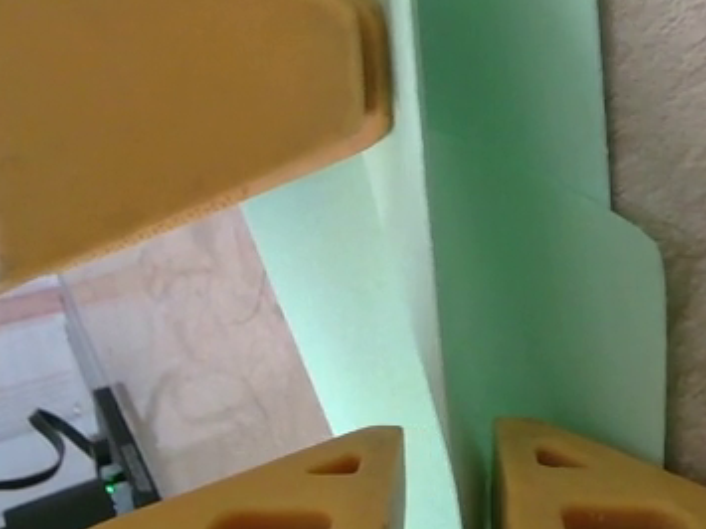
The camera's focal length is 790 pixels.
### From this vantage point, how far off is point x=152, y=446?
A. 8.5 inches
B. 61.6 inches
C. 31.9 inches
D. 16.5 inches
D. 16.5 inches

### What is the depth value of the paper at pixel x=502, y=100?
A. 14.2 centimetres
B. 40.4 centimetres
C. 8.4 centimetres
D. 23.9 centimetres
C. 8.4 centimetres

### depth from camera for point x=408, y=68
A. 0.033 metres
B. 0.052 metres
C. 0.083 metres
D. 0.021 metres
C. 0.083 metres

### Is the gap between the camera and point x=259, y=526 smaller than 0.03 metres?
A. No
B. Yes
A. No

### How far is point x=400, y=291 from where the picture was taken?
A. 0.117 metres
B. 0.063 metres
A. 0.117 metres

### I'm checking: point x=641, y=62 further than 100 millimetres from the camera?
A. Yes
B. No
B. No

